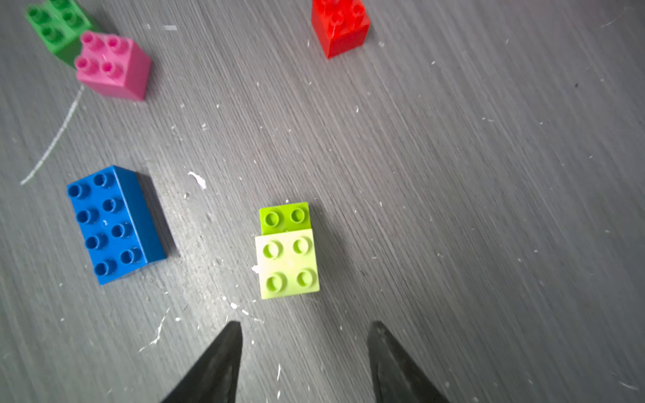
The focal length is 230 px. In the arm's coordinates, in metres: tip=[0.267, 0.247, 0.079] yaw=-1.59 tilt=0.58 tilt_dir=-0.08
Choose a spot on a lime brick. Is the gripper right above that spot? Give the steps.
Lime brick: at (285, 218)
Spot straight below the gripper: (310, 291)
Error right in the image: about -0.017 m
Error up in the image: about 0.047 m
Image right, in the arm's axes = (cos(yaw), sin(yaw)) = (cos(-1.59), sin(-1.59)) = (-0.019, -1.000)
Image up, in the arm's axes = (-sin(yaw), cos(yaw)) = (1.000, -0.019)
Move = error right * image right + error up * image up = -0.017 * (-0.019, -1.000) + 0.047 * (1.000, -0.019) = (0.047, 0.016) m
Goal = tip + move = (0.267, 0.247) + (0.047, 0.016) = (0.314, 0.263) m
Length of the move = sqrt(0.047^2 + 0.016^2) = 0.050 m
Lined up (within 0.02 m)? 0.050 >= 0.02, so no
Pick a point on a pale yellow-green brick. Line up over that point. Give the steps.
Pale yellow-green brick: at (288, 265)
Spot straight below the gripper: (310, 291)
Error right in the image: about -0.013 m
Error up in the image: about 0.022 m
Image right, in the arm's axes = (cos(yaw), sin(yaw)) = (cos(-1.59), sin(-1.59)) = (-0.019, -1.000)
Image up, in the arm's axes = (-sin(yaw), cos(yaw)) = (1.000, -0.019)
Move = error right * image right + error up * image up = -0.013 * (-0.019, -1.000) + 0.022 * (1.000, -0.019) = (0.022, 0.013) m
Goal = tip + move = (0.267, 0.247) + (0.022, 0.013) = (0.289, 0.260) m
Length of the move = sqrt(0.022^2 + 0.013^2) = 0.026 m
Lined up already (within 0.02 m)? 0.026 >= 0.02, so no
